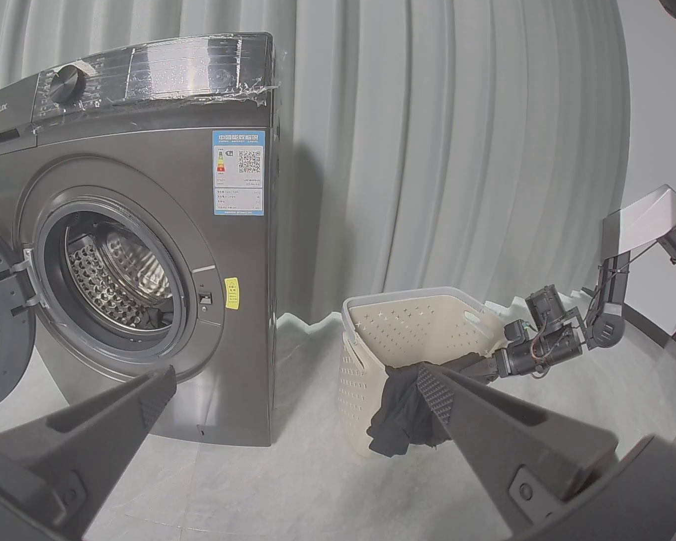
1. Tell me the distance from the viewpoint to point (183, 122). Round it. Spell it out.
Twenty-five centimetres.
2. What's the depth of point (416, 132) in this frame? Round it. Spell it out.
Eighty-six centimetres.
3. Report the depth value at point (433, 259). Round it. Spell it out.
One hundred eleven centimetres.
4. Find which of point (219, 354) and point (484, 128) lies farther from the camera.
Point (484, 128).
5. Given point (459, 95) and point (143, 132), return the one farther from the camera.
Point (459, 95).
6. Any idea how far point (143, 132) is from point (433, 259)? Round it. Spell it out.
One hundred ten centimetres.
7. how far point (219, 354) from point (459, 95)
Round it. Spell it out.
One hundred twelve centimetres.
